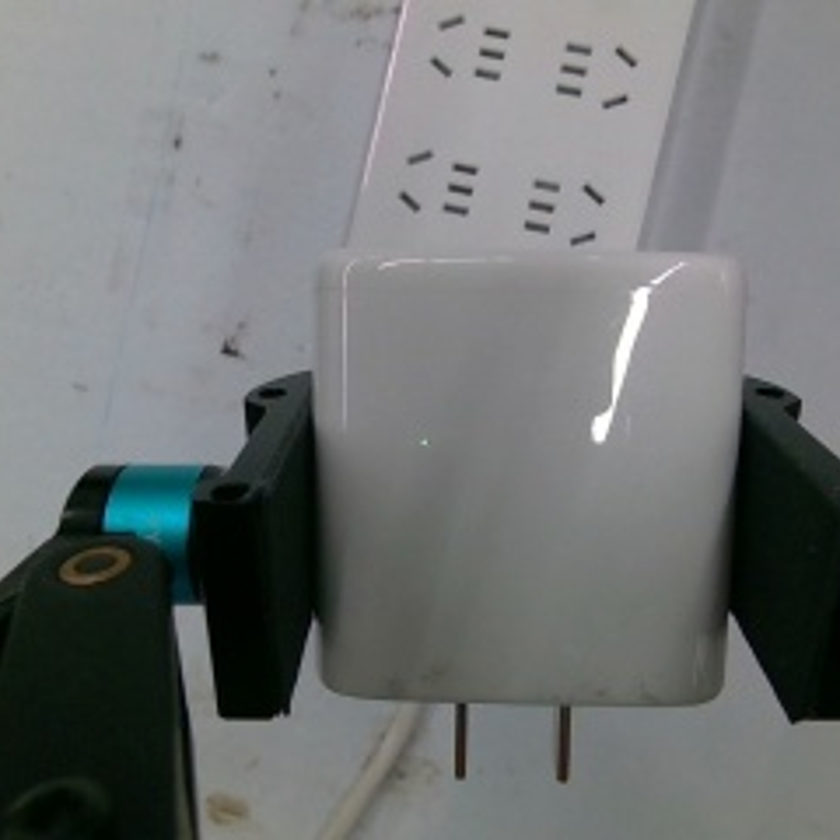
Prompt: If a torch held at the camera lights two identical objects, which ends up lit more weakly, the power strip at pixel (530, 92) or the white plug adapter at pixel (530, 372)?
Response: the power strip

Prompt: If the power strip and the white plug adapter were slid sideways until both sat on one line of sight from the camera, which would be hidden behind the other, the white plug adapter or the power strip?
Response: the power strip

Prompt: If the picture were flipped upside down, would the white plug adapter be above the power strip?
Response: yes

